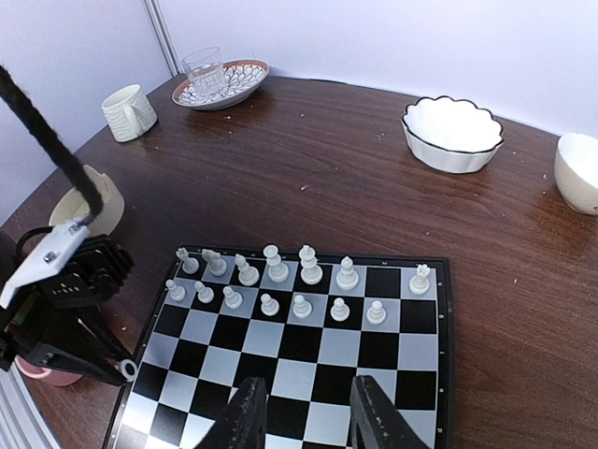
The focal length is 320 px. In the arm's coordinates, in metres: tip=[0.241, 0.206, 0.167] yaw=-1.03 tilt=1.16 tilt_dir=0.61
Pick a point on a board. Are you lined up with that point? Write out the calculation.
Board: at (198, 348)
Where the gripper would land, going straight down: (338, 429)
Gap right in the picture ≈ -0.119 m
Gap up in the picture ≈ 0.068 m
Picture right, in the arm's axes = (cos(yaw), sin(yaw)) = (cos(-1.03), sin(-1.03)) = (0.515, -0.857)
Picture up, in the arm's axes = (-sin(yaw), cos(yaw)) = (0.857, 0.515)
Move = gap right × picture right + gap up × picture up = -0.119 × (0.515, -0.857) + 0.068 × (0.857, 0.515) = (-0.003, 0.137) m
Target = tip + move = (0.241, 0.206) + (-0.003, 0.137) = (0.238, 0.343) m
Length of the move = √((-0.003)² + 0.137²) = 0.137 m
Lined up (within 0.02 m)? 0.137 ≥ 0.02, so no
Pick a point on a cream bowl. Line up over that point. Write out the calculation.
Cream bowl: at (453, 135)
Where the gripper would land, going straight down: (338, 429)
Gap right in the picture ≈ 0.191 m
Gap up in the picture ≈ 0.341 m
Picture right, in the arm's axes = (cos(yaw), sin(yaw)) = (cos(-1.03), sin(-1.03)) = (0.515, -0.857)
Picture up, in the arm's axes = (-sin(yaw), cos(yaw)) = (0.857, 0.515)
Move = gap right × picture right + gap up × picture up = 0.191 × (0.515, -0.857) + 0.341 × (0.857, 0.515) = (0.391, 0.012) m
Target = tip + move = (0.241, 0.206) + (0.391, 0.012) = (0.632, 0.218) m
Length of the move = √(0.391² + 0.012²) = 0.391 m
Lined up already (within 0.02 m)? 0.391 ≥ 0.02, so no
